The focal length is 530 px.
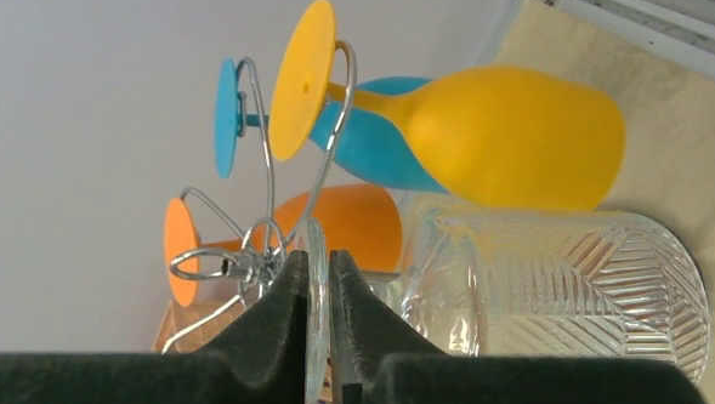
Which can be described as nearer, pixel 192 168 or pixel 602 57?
pixel 602 57

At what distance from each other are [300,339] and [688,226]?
0.419 metres

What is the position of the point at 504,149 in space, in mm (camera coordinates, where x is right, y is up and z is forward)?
(80, 29, 295)

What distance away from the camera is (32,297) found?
0.563 meters

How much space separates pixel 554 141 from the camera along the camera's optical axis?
30.2cm

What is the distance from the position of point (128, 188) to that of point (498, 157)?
40.2 cm

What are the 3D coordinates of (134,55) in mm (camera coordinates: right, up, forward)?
(-206, 135, 473)

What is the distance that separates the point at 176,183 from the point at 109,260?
0.122 metres

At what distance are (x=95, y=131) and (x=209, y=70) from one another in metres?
0.125

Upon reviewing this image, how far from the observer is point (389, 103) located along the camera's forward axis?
310 millimetres

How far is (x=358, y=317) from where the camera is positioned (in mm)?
94

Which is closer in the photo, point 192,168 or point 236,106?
point 236,106

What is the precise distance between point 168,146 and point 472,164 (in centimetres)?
35.3

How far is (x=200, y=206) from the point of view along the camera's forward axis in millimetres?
588

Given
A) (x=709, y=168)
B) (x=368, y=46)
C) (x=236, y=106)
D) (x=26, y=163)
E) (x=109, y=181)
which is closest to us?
(x=236, y=106)

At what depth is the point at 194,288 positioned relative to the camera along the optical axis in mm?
342

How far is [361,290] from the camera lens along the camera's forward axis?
109mm

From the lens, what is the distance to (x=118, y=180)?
53.1 cm

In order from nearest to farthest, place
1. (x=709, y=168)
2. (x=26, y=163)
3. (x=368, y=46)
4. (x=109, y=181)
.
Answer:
(x=709, y=168) < (x=26, y=163) < (x=109, y=181) < (x=368, y=46)

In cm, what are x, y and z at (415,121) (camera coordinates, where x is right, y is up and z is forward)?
(3.3, 4.6, 30.4)

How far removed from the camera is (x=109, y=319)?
0.627m

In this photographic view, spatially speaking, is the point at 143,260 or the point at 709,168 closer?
the point at 709,168

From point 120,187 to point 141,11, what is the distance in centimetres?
18.2
